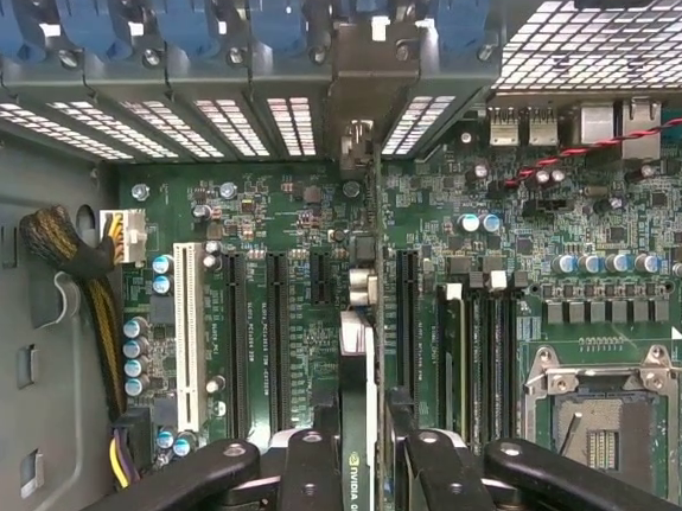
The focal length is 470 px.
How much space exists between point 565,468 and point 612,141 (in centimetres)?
13.7

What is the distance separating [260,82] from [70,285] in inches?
4.63

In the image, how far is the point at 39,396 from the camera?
6.71 inches

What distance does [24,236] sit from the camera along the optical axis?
153mm

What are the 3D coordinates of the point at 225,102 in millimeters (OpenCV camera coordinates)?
(-32, -43, 131)

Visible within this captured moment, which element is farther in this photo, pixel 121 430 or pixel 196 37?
pixel 121 430

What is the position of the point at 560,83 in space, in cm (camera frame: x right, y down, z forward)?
(8.6, -6.8, 18.2)

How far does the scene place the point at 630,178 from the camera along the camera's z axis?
22.2cm

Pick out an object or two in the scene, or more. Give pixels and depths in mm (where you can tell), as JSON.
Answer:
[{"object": "gpu", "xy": [363, 427]}, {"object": "green motherboard", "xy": [293, 217], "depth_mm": 223}]

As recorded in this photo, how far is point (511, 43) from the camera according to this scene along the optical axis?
14.4cm

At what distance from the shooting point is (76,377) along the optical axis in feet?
0.634

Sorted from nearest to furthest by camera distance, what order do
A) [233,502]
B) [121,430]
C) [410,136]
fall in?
[233,502] → [410,136] → [121,430]

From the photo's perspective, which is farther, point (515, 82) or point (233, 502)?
point (515, 82)

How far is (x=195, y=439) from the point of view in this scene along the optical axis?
0.734 feet

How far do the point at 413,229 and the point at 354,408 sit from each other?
10.9 cm

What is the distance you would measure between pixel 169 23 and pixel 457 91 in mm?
73

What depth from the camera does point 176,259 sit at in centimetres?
20.8

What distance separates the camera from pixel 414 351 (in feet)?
0.720
